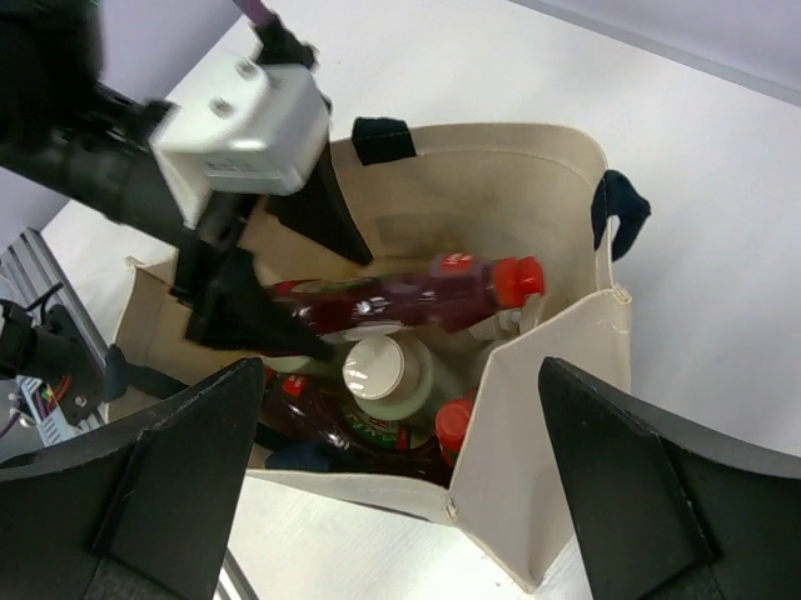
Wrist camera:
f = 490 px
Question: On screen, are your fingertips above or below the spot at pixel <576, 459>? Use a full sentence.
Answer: The fingertips appear above the spot at pixel <576, 459> in the image.

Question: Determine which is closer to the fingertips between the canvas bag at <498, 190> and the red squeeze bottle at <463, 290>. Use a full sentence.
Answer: Of the two candidates, the canvas bag at <498, 190> and the red squeeze bottle at <463, 290>, the one nearest the TCP is the red squeeze bottle.

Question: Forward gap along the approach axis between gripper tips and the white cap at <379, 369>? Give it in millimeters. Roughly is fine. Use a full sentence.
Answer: The along-axis distance from the fingertips to the white cap at <379, 369> works out to 107 millimeters.

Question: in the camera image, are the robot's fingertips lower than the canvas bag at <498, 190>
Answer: Yes.

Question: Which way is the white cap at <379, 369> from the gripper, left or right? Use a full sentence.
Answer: Compared with the jaws, the white cap at <379, 369> is off to the left.

